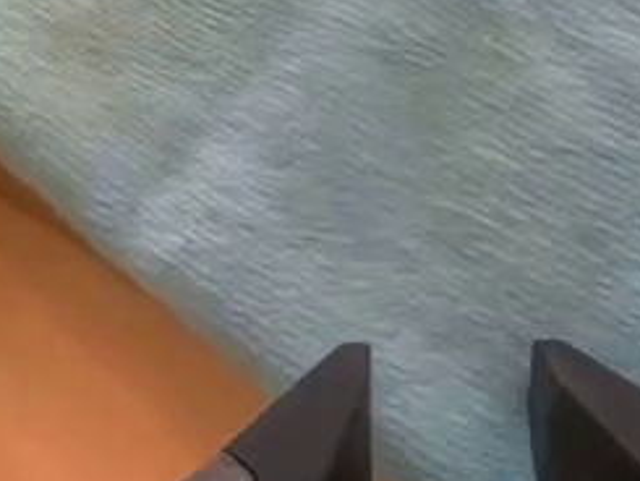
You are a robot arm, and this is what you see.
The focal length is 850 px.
**Along the camera's viewing axis, how much farther is pixel (40, 466) than pixel (586, 362)?
A) 1.8 inches
B) 0.8 inches
C) 0.4 inches**
A)

**What's the z-distance of pixel (233, 367) from the camera?
A) 3.4 inches
B) 5.2 inches**
B)

**How far is pixel (382, 6) from me, looking through this camera?
A) 5.3 inches
B) 8.9 inches**
A)

**How far back from the lens is pixel (212, 82)?
A) 5.6 inches
B) 0.7 inches
C) 2.8 inches
D) 1.4 inches**
A)

**What depth would a depth sensor at the camera report for pixel (233, 40)?
A) 1.9 inches
B) 5.6 inches
C) 3.3 inches**
B)

**distance from pixel (382, 6) to pixel (40, 466)?
A) 0.4 inches
B) 0.8 inches
C) 1.7 inches
D) 3.7 inches**
D)

**What is the distance between the camera and pixel (267, 254)?
A) 13.1 inches
B) 20.9 inches
C) 5.1 inches
D) 8.2 inches**
C)

